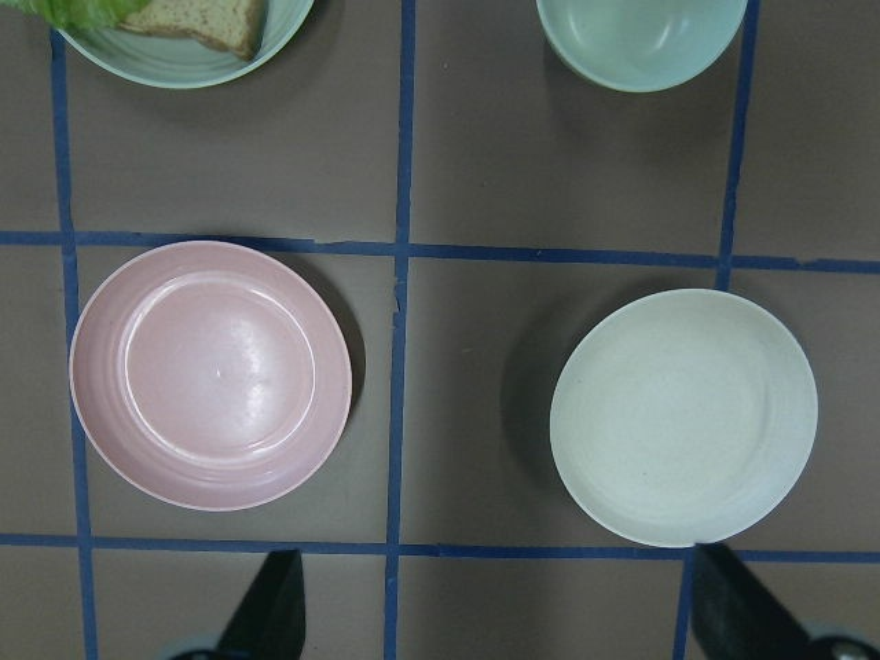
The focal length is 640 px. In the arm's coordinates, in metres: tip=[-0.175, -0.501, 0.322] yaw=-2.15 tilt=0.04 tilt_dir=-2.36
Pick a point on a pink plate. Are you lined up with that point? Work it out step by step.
Pink plate: pixel (212, 367)
Where the gripper would land: (445, 355)
Error right in the picture ~ -0.176 m
Error up in the picture ~ -0.004 m
Picture right, in the arm's axes = (cos(yaw), sin(yaw)) = (cos(-2.15), sin(-2.15)) = (-0.547, -0.837)
Picture up, in the arm's axes = (-sin(yaw), cos(yaw)) = (0.837, -0.547)
Move = error right * picture right + error up * picture up = -0.176 * (-0.547, -0.837) + (-0.004) * (0.837, -0.547) = (0.093, 0.149) m
Goal = tip + move = (-0.175, -0.501) + (0.093, 0.149) = (-0.082, -0.352) m
Distance to move = sqrt(0.093**2 + 0.149**2) = 0.176 m
Lined up (within 0.02 m)? 0.176 >= 0.02, so no
